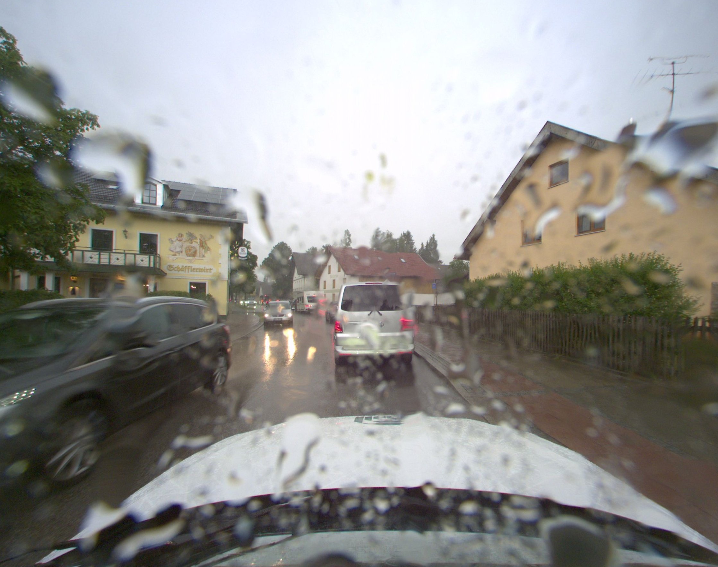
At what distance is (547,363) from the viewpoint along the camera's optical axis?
6.37 meters

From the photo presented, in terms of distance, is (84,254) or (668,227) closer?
(668,227)

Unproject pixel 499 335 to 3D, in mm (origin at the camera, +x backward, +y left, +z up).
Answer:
(-9547, -4480, -1628)

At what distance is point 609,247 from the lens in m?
10.7

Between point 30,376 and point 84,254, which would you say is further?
point 84,254

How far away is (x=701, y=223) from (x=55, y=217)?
1773 cm

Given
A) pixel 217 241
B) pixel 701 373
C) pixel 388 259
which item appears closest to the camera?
pixel 701 373

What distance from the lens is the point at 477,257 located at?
17.0 m

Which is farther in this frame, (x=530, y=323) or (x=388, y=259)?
(x=388, y=259)

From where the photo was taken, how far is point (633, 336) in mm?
5069

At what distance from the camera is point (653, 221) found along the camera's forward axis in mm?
9474

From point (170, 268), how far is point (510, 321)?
2050 cm

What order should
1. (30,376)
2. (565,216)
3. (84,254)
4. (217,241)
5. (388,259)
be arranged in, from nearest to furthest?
(30,376), (565,216), (84,254), (217,241), (388,259)

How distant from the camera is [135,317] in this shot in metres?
5.77

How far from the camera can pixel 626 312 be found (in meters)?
5.43

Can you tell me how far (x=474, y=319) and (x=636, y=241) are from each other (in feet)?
18.9

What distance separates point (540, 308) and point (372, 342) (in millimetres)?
4686

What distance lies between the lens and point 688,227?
28.4 feet

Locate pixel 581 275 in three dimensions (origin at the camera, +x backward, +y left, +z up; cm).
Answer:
(-653, -486, 16)

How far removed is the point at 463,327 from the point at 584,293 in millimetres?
5985

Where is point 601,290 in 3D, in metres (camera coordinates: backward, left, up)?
(-5.72, -4.67, -0.14)

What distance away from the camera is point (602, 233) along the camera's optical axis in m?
10.9

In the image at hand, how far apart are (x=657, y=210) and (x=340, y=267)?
37.8 meters
